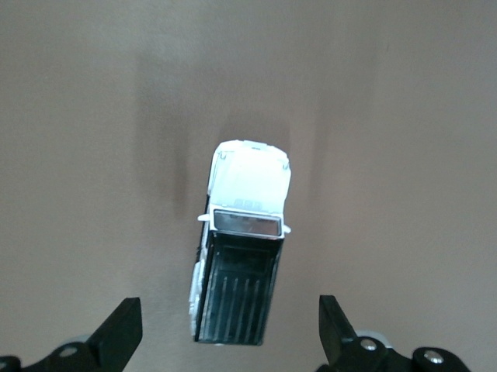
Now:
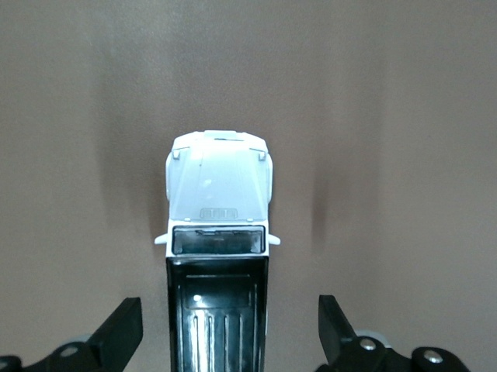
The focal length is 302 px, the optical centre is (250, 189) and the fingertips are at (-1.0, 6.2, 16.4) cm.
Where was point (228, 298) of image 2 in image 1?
[251, 266]
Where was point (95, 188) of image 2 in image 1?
[132, 174]
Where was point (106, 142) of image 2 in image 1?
[146, 137]
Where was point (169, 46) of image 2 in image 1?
[207, 66]
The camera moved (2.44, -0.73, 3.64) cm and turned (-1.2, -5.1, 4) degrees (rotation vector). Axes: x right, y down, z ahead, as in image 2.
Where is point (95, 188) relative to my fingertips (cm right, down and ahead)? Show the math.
Same point in image 1: (132, 174)
Lens distortion: small
Without the rotation = (132, 174) rotated by (1.2, 5.1, -4) degrees = (161, 175)
Shift in x = 161 − 95 = 66 px
Pixels from centre = 161 − 250 = -89 px
Depth = (focal length × move right − pixels from centre × move ahead) / shift = (302 × 2.44 − (-89) × 3.64) / 66 = (736.88 − (-323.96)) / 66 = 1060.84 / 66 = 16.1 cm
Right of the camera = (x − centre x) × depth / focal length = (95 − 250) × 16.1 / 302 = -8.3 cm
Down from the camera = (y − centre y) × depth / focal length = (188 − 189) × 16.1 / 302 = -0.1 cm
From the fingertips = (right, down, depth) − fingertips = (-8.3, -0.1, 16.1) − (-1.0, 6.2, 16.4) = (-7.3, -6.3, -0.3) cm
Between the fingers? no
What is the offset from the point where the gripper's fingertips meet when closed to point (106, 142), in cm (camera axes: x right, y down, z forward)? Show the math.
Same point in image 1: (146, 137)
Lens distortion: small
Without the rotation = (146, 137) rotated by (1.2, 5.1, -4) degrees = (171, 138)
Shift in x = 171 − 106 = 65 px
Pixels from centre = 171 − 250 = -79 px
Depth = (focal length × move right − pixels from centre × move ahead) / shift = (302 × 2.44 − (-79) × 3.64) / 65 = (736.88 − (-287.56)) / 65 = 1024.44 / 65 = 15.8 cm
Right of the camera = (x − centre x) × depth / focal length = (106 − 250) × 15.8 / 302 = -7.5 cm
Down from the camera = (y − centre y) × depth / focal length = (142 − 189) × 15.8 / 302 = -2.5 cm
From the fingertips = (right, down, depth) − fingertips = (-7.5, -2.5, 15.8) − (-1.0, 6.2, 16.4) = (-6.5, -8.7, -0.6) cm
Between the fingers? no
